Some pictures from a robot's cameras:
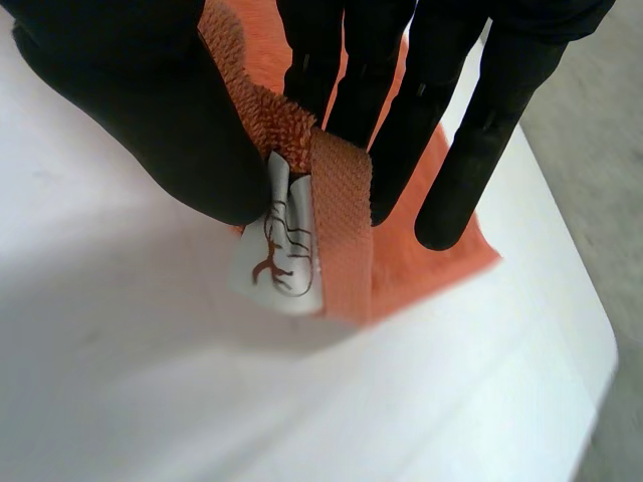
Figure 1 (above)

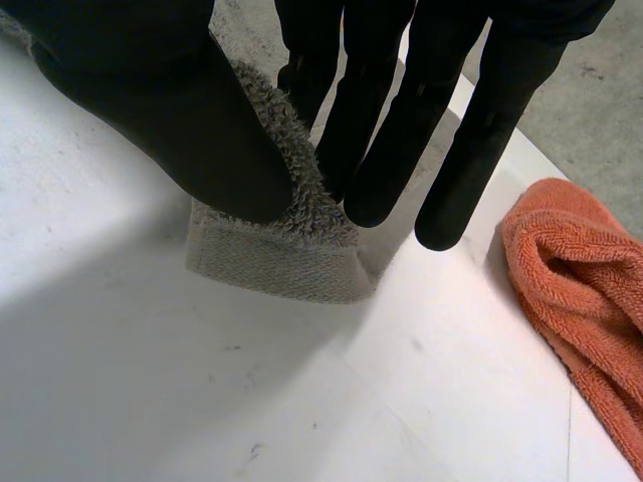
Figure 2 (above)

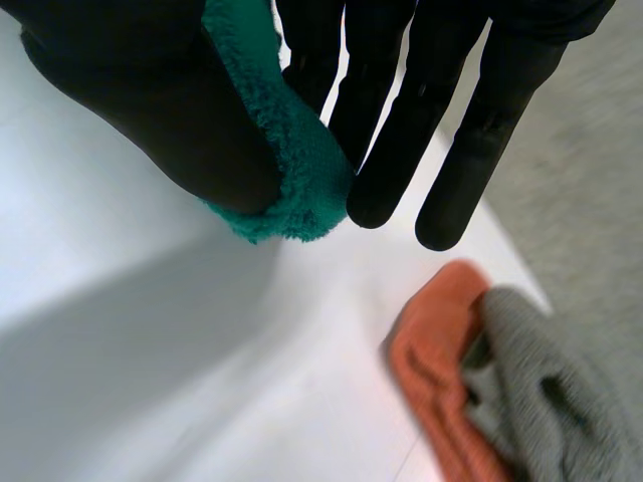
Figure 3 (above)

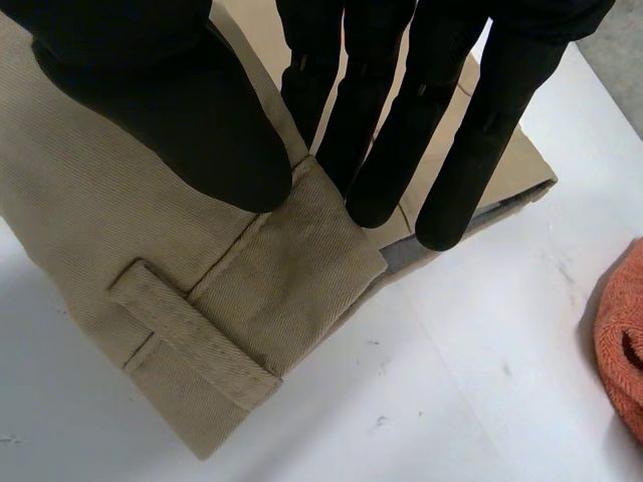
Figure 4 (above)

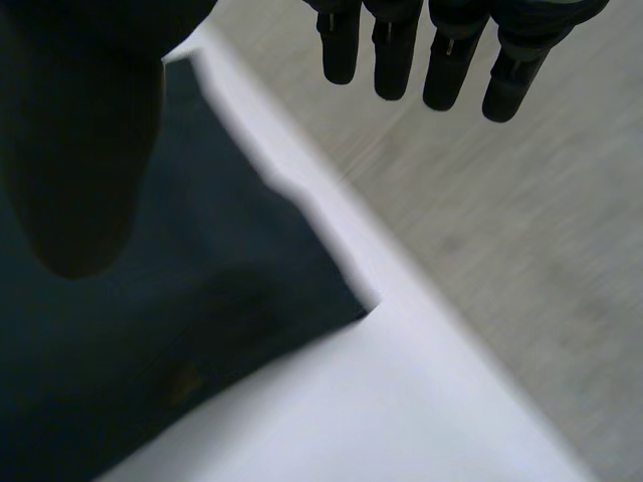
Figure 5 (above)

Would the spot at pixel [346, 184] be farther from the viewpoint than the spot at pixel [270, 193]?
yes
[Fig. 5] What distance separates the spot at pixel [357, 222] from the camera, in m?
0.63 metres
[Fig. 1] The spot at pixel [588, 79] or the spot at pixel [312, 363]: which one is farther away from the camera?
the spot at pixel [588, 79]
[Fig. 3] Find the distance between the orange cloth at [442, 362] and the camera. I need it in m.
0.31 metres
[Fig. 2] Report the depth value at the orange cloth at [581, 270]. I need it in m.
0.24 metres
